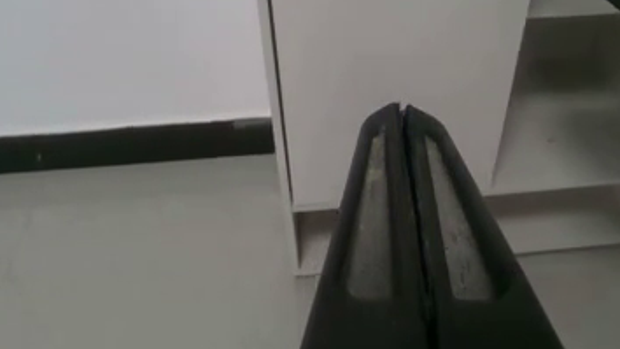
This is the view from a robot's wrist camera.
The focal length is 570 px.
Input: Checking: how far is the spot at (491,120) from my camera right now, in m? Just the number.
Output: 0.582
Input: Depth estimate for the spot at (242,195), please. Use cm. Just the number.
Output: 82.2
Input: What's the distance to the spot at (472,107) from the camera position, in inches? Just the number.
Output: 22.3
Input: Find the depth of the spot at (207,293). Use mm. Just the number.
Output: 736
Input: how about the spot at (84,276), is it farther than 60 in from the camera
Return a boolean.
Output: false
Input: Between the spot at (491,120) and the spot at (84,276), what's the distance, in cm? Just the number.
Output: 54.3
